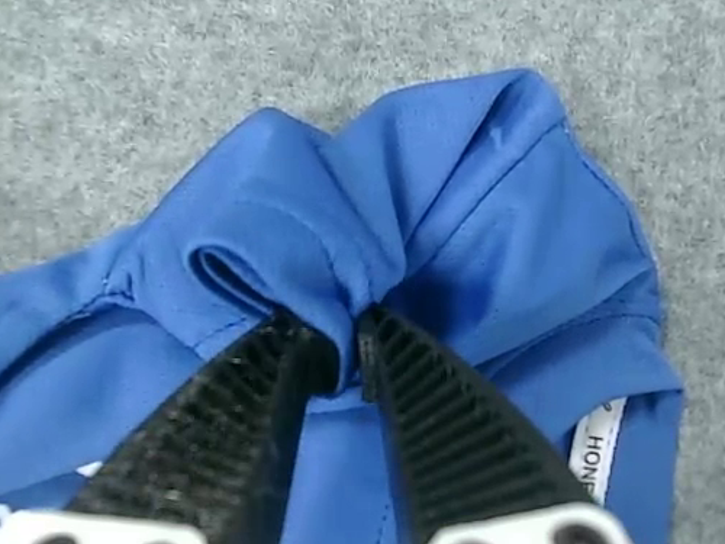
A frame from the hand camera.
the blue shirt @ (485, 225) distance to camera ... 14.8 centimeters
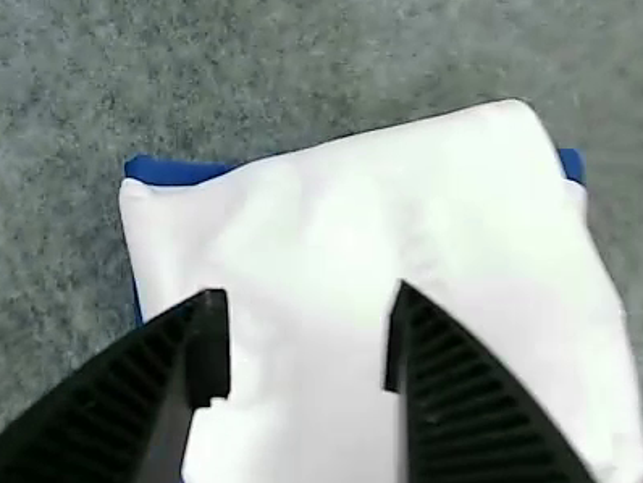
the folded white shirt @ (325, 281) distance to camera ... 25.5 centimeters
